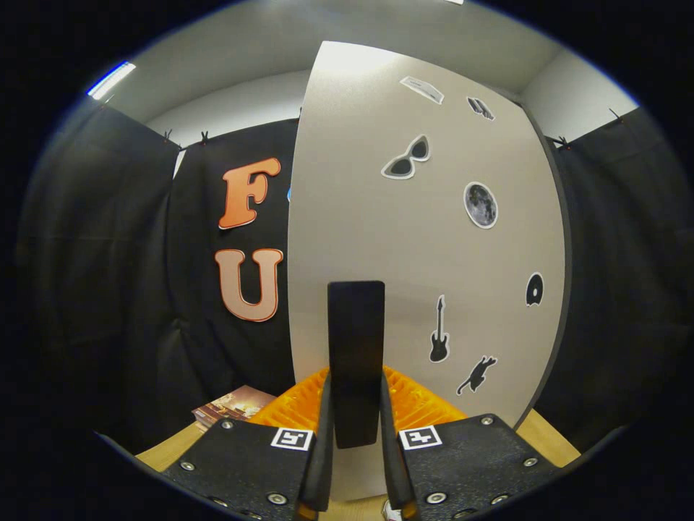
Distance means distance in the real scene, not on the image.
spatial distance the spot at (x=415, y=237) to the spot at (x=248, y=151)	0.919 meters
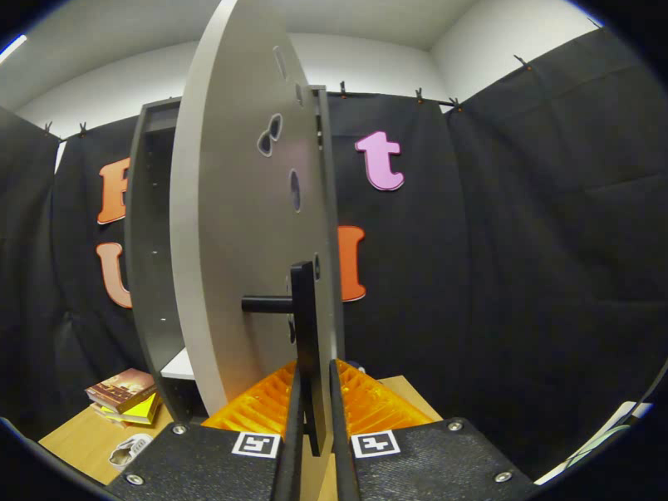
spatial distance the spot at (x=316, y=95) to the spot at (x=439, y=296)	0.853 meters
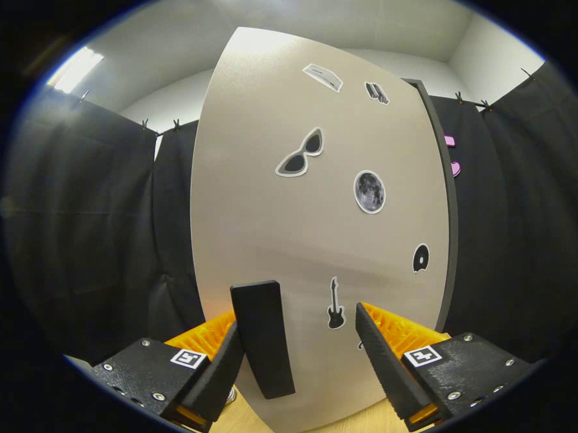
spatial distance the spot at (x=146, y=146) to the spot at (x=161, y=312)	0.996 meters
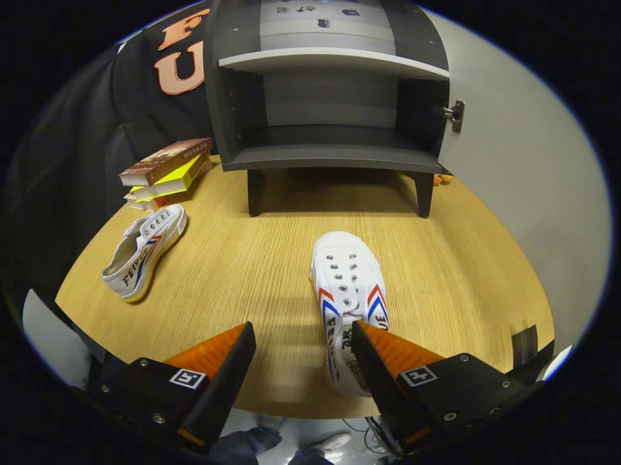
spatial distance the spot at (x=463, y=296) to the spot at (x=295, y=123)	0.546 meters
